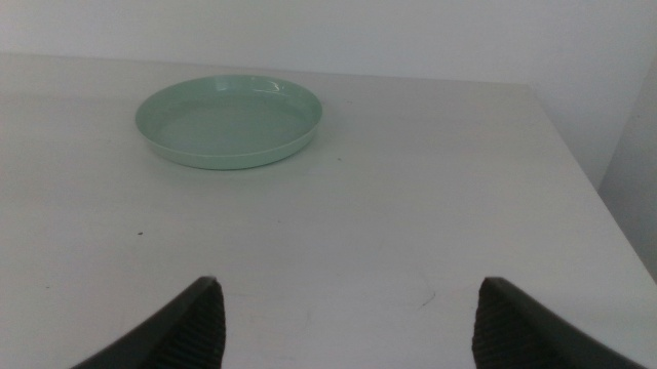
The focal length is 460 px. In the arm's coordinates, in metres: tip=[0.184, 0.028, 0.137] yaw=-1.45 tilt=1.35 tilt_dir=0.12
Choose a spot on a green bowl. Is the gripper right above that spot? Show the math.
Green bowl: at (228, 121)
Going straight down, the gripper lands: below the picture
Offset right in the picture ≈ -0.111 m
Offset up in the picture ≈ 0.362 m
Picture right, in the arm's axes = (cos(yaw), sin(yaw)) = (cos(-1.45), sin(-1.45)) = (0.121, -0.993)
Picture up, in the arm's axes = (-sin(yaw), cos(yaw)) = (0.993, 0.121)
Move = offset right × picture right + offset up × picture up = -0.111 × (0.121, -0.993) + 0.362 × (0.993, 0.121) = (0.346, 0.154) m
Goal = tip + move = (0.184, 0.028) + (0.346, 0.154) = (0.530, 0.182) m
Length of the move = √(0.346² + 0.154²) = 0.379 m
Lined up (within 0.02 m)? 0.379 ≥ 0.02, so no
